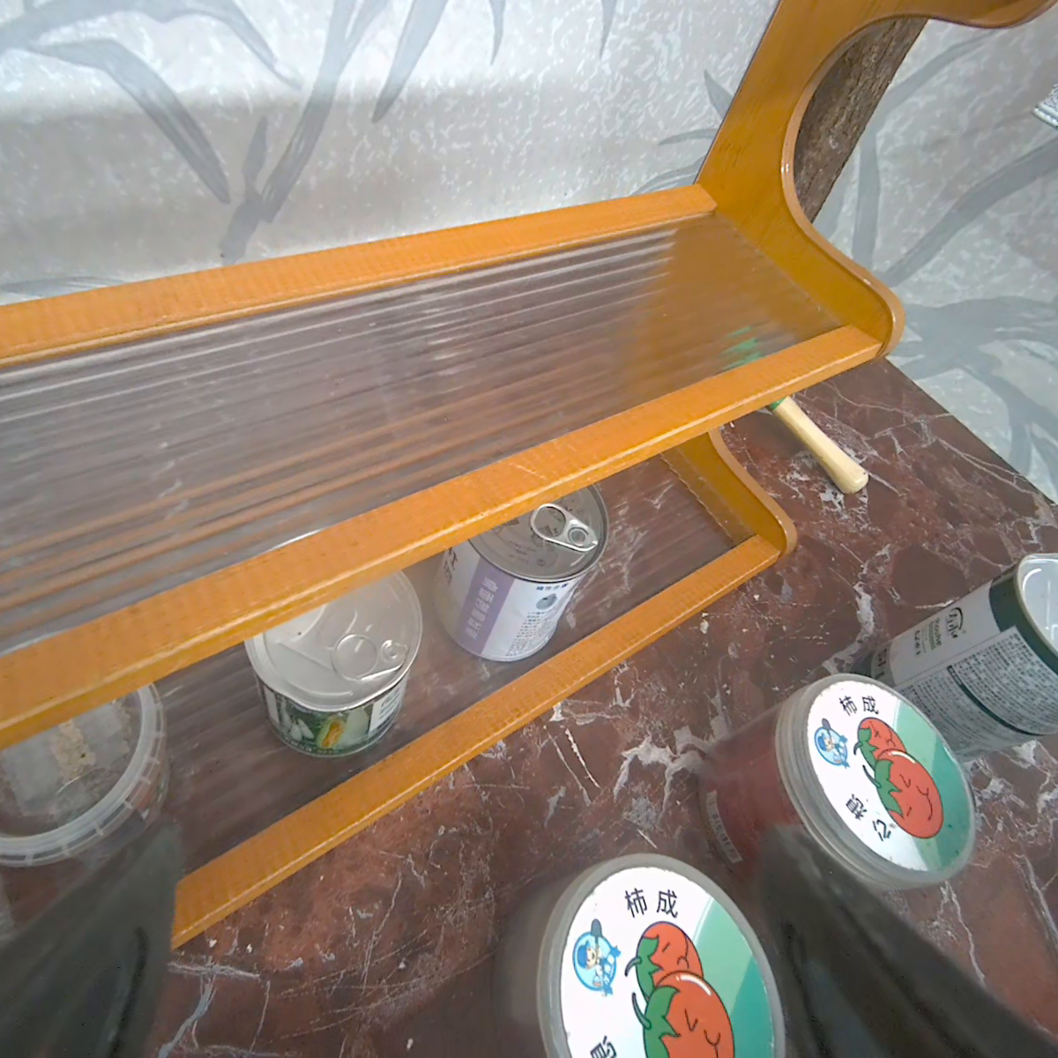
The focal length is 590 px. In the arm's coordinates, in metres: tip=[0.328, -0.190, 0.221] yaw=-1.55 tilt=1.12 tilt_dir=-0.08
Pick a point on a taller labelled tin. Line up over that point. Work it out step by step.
Taller labelled tin: pixel (1045, 651)
Where the gripper would land: (372, 952)
Offset right in the image ≈ 0.297 m
Offset up in the image ≈ 0.104 m
Image right, in the arm's axes = (cos(yaw), sin(yaw)) = (cos(-1.55), sin(-1.55)) = (0.021, -1.000)
Image up, in the arm's axes = (-sin(yaw), cos(yaw)) = (1.000, 0.021)
Move = offset right * image right + offset up * image up = 0.297 * (0.021, -1.000) + 0.104 * (1.000, 0.021) = (0.110, -0.295) m
Target = tip + move = (0.328, -0.190) + (0.110, -0.295) = (0.438, -0.485) m
Length of the move = sqrt(0.110^2 + (-0.295)^2) = 0.315 m
Lined up to begin with (within 0.02 m)? 0.315 >= 0.02, so no
